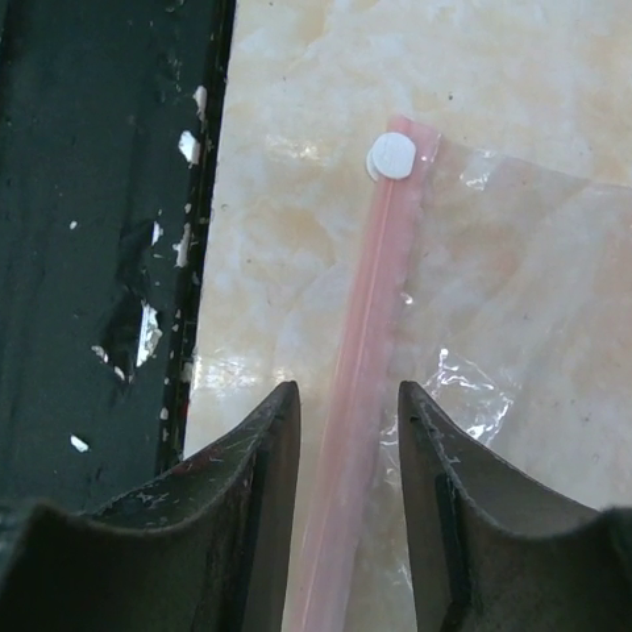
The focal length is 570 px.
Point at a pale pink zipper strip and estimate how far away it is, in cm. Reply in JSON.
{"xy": [350, 437], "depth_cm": 17.7}
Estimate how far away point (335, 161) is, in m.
0.19
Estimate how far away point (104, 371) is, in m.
0.17
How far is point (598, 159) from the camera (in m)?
0.21
